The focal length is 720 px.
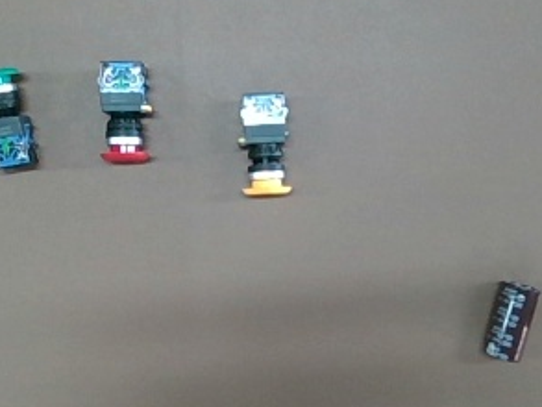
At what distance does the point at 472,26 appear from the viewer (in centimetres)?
58.9

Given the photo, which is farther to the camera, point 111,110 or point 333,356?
point 333,356

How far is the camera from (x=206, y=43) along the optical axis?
0.586 meters

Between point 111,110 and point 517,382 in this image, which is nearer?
point 111,110

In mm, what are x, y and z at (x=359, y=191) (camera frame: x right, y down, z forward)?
(73, -10, 598)

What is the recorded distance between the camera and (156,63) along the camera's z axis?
1.923 ft

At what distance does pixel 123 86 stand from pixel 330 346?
0.275m

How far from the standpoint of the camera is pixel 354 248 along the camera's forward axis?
60.1 centimetres

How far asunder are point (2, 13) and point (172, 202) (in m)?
0.209

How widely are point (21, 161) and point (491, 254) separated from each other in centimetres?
39.2

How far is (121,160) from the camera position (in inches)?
22.66

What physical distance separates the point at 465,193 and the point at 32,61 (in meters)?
0.374

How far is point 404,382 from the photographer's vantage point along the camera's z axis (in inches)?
24.05

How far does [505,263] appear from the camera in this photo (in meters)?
0.605

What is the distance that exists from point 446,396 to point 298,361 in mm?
130

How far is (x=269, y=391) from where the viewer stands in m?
0.609

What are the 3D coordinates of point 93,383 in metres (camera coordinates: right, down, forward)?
(-0.153, 0.155, 0.605)

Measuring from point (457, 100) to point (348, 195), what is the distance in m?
0.117

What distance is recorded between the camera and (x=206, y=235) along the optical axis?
0.598 meters

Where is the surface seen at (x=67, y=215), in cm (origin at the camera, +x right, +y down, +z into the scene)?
(-17.1, 1.0, 59.4)
